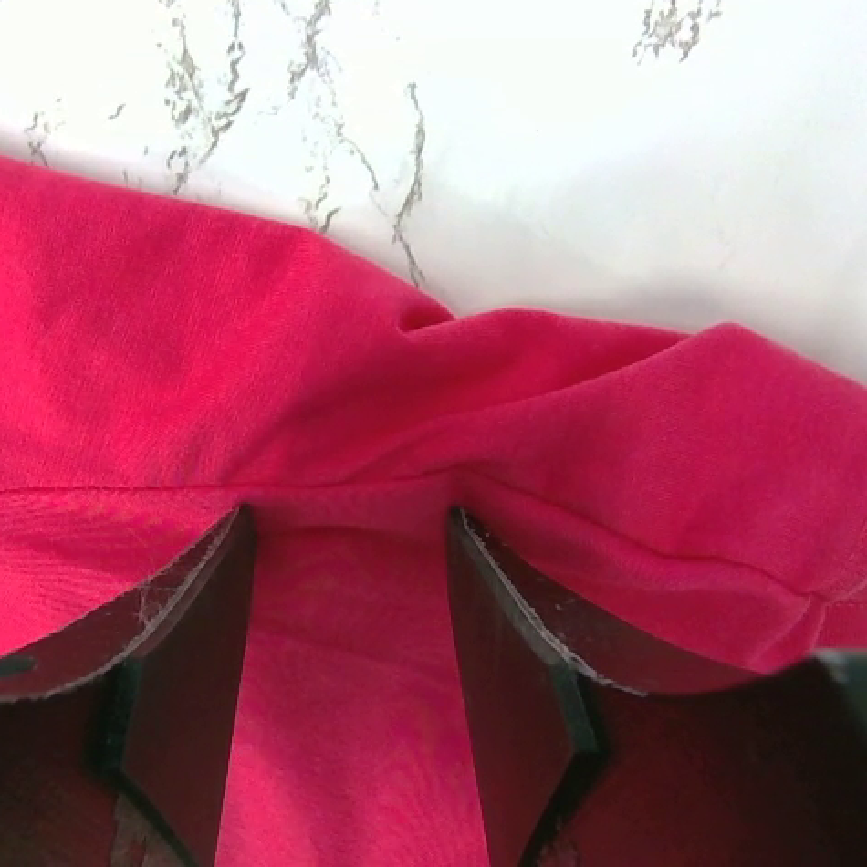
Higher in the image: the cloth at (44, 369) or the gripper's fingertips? The cloth at (44, 369).
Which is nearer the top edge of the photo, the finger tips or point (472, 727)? The finger tips.
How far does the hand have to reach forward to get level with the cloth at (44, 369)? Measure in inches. About 0.7 in.
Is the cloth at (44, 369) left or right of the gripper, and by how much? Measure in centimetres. 5.8 cm to the left.
